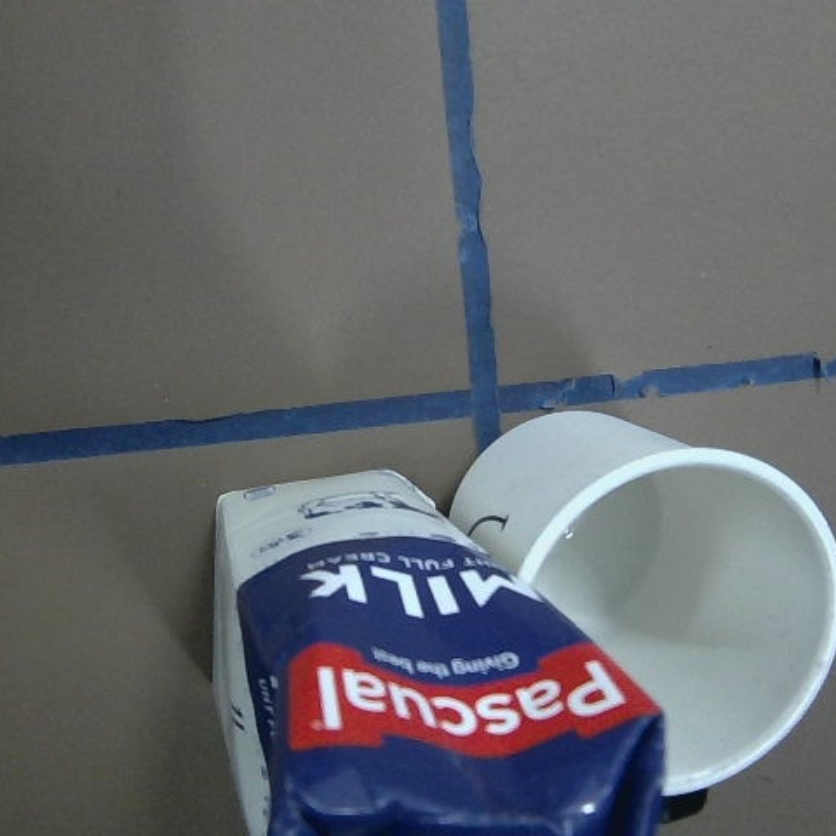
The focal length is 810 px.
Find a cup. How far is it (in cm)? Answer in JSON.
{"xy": [690, 558], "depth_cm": 26.9}
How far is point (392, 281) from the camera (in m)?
0.274
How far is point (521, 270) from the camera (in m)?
0.280
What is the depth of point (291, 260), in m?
0.268
